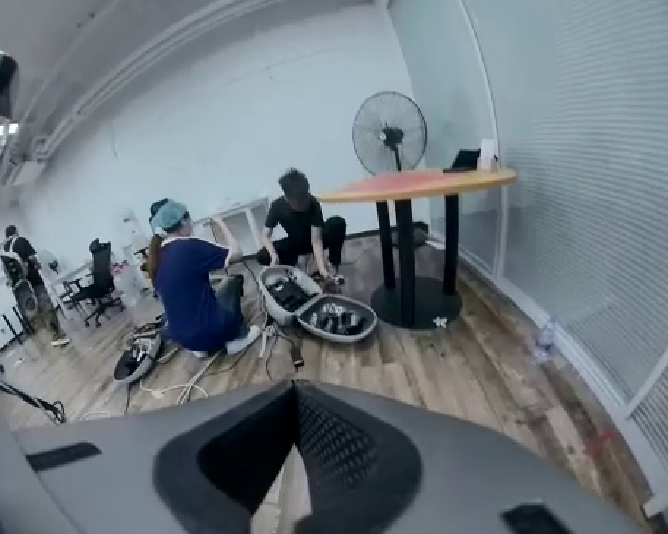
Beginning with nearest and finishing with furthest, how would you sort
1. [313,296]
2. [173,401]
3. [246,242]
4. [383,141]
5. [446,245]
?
[173,401]
[446,245]
[313,296]
[383,141]
[246,242]

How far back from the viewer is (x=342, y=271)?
1.97m

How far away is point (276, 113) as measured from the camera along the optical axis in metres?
2.17

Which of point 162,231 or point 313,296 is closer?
point 162,231

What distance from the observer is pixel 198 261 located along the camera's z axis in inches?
37.21

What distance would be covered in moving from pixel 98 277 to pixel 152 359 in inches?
96.99

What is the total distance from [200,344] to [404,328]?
3.780ft

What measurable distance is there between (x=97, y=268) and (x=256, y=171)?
9.255ft

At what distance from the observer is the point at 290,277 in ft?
5.27

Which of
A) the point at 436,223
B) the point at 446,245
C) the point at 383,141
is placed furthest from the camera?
the point at 436,223

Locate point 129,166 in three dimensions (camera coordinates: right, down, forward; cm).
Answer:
(-293.4, -154.5, 224.6)

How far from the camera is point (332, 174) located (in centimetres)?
246.3

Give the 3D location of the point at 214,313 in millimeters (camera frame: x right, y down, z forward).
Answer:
(-652, 257, 1075)

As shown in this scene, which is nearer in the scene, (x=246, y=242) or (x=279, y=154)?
(x=279, y=154)

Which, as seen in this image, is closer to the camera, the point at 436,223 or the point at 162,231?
the point at 162,231

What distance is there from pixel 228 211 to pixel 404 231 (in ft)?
5.92

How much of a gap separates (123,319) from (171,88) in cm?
306.0

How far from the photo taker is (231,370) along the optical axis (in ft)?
3.51

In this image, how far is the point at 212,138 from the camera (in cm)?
223.9

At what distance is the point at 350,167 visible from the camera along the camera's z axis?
95.29 inches

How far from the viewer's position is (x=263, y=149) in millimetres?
2335

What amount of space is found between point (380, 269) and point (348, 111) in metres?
1.76

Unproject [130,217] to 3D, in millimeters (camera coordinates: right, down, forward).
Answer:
(-3054, -803, 2476)
